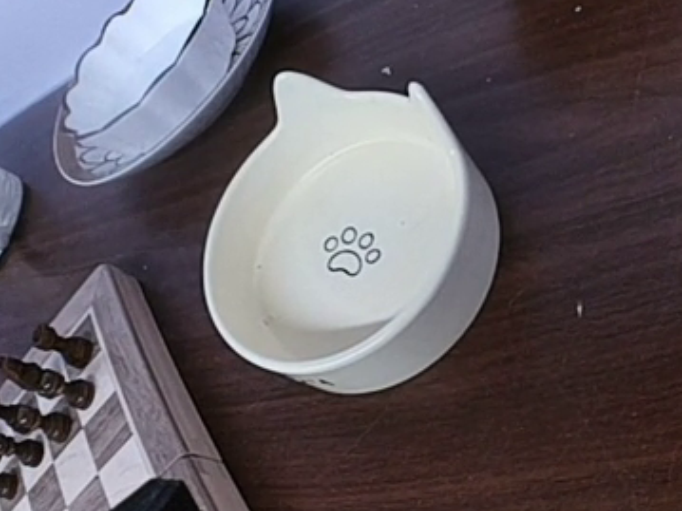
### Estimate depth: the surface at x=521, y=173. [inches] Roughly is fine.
approximately 10 inches

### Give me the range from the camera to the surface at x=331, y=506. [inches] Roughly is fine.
approximately 10 inches

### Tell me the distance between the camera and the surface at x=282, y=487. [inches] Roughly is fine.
approximately 10 inches

